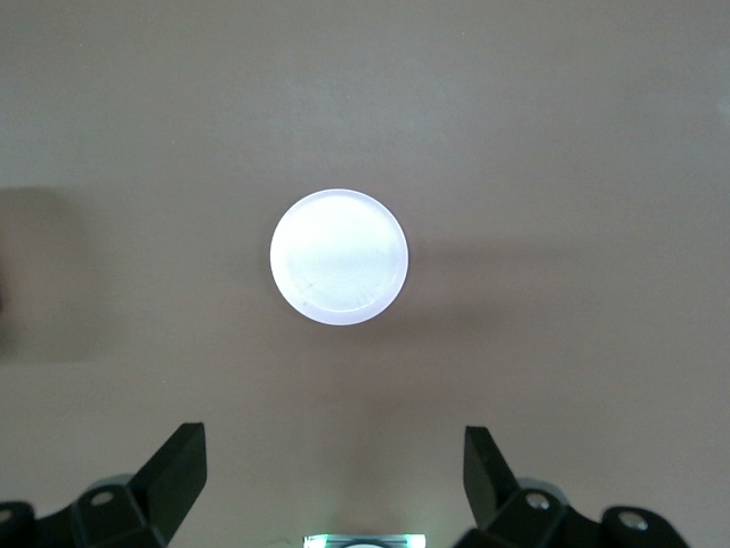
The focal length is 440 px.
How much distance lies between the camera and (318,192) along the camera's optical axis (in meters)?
0.575

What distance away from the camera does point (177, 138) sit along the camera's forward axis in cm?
58.3

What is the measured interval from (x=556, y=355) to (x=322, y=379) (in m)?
0.338

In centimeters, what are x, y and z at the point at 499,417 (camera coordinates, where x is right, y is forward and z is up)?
(19.4, 65.0, -20.9)

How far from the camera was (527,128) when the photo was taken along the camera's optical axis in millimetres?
563

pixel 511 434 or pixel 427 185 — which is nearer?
pixel 427 185

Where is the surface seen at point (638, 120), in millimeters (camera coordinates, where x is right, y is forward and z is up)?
(343, 555, 197)

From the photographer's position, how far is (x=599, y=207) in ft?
1.902

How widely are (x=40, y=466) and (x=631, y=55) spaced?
104.1 cm

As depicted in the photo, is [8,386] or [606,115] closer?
[606,115]

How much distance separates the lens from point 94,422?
68.0 cm

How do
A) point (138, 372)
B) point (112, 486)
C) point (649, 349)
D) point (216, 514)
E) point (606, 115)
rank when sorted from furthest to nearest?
point (216, 514) → point (138, 372) → point (649, 349) → point (606, 115) → point (112, 486)

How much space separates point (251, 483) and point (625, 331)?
604 mm

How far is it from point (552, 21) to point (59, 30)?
621mm

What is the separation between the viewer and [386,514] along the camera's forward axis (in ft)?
2.276

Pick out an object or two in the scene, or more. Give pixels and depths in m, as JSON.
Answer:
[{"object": "white round plate", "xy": [339, 256], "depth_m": 0.604}]

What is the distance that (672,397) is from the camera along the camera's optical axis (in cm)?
63.3

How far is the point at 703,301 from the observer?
0.601 metres
